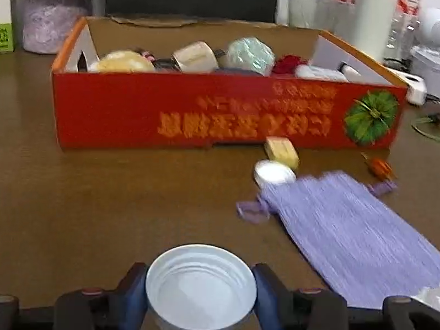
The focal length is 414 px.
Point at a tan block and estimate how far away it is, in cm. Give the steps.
Pixel: (282, 151)
Edge pixels: (265, 143), (299, 157)
Size in pixels = sqrt((299 - 265)^2 + (157 - 143)^2) = 37 px
Real size: about 3.2 cm
Depth = focal length * real size / size in pixels = 414 * 3.2 / 37 = 35.8 cm
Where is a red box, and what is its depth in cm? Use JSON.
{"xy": [207, 126], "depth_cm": 34.7}
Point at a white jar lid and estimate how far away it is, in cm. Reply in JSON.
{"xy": [199, 294], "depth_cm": 13.3}
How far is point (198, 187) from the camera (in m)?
0.309
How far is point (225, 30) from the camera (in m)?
0.525
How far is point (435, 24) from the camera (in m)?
0.645
